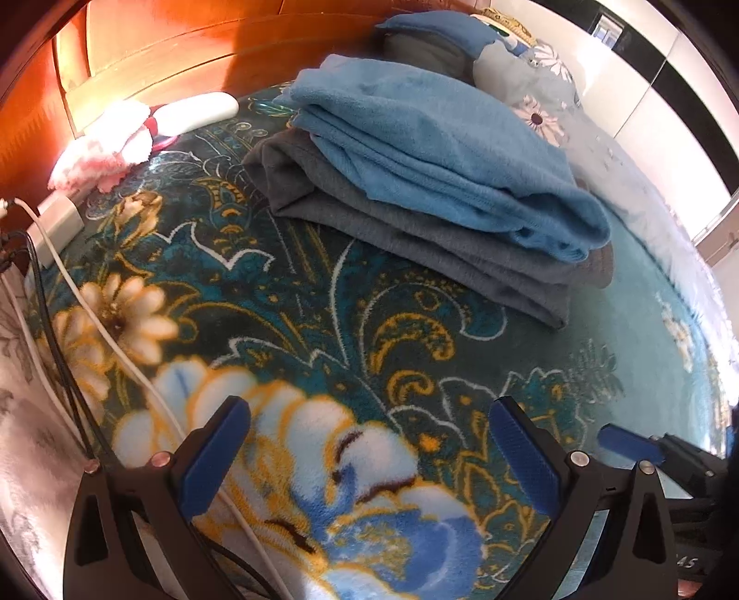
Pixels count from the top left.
Input: Find which of the spot at pixel (540, 449) and the spot at pixel (468, 242) lies farther from the camera.
(1) the spot at pixel (540, 449)
(2) the spot at pixel (468, 242)
Output: (2)
Input: Find which of the spot at pixel (571, 159) and the spot at pixel (321, 220) lies farther from the camera.
(1) the spot at pixel (321, 220)
(2) the spot at pixel (571, 159)
Output: (2)
Input: Find which of the spot at pixel (208, 192) and the spot at pixel (384, 519) lies farther from the camera.
(1) the spot at pixel (384, 519)
(2) the spot at pixel (208, 192)
Output: (2)
